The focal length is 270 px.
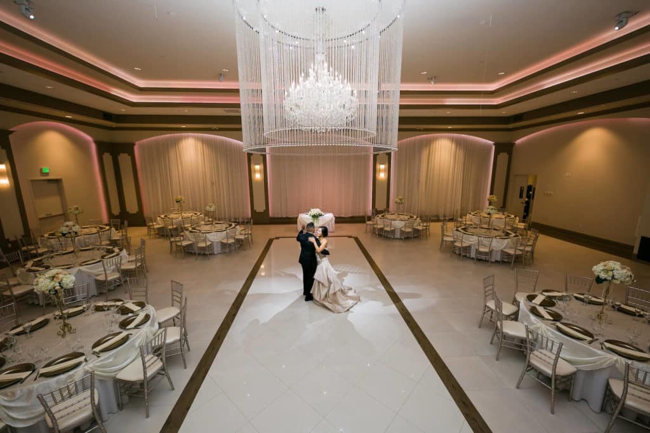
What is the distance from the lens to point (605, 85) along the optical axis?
6.30 m

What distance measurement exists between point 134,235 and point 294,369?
9.65 metres

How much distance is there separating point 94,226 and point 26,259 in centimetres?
159

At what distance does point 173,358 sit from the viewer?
3.65 metres

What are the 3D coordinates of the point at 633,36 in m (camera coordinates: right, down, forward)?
(5.15, -3.01, 4.47)

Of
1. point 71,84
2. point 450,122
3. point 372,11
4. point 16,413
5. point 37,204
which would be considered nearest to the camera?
point 16,413

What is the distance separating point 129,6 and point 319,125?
3.32 metres

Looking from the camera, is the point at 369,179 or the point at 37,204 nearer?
the point at 37,204

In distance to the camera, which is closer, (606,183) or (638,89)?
(638,89)

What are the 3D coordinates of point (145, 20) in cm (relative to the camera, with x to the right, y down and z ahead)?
(-294, -319, 437)

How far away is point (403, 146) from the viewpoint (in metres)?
11.7

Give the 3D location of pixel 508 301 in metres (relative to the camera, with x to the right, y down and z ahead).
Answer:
(3.51, 1.62, 5.11)

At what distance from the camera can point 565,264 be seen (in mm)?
7012

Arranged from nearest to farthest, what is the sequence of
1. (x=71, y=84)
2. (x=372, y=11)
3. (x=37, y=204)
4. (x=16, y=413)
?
(x=16, y=413), (x=372, y=11), (x=71, y=84), (x=37, y=204)

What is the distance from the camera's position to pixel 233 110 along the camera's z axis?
28.9 feet

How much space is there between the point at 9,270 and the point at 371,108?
30.3ft

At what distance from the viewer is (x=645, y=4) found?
12.7 feet

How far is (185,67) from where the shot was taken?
6.44 meters

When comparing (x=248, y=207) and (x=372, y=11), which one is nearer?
(x=372, y=11)

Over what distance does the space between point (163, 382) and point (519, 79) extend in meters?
9.71

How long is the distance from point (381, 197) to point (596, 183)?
697cm

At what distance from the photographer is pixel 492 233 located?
24.4ft

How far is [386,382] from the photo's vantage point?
3.22 metres
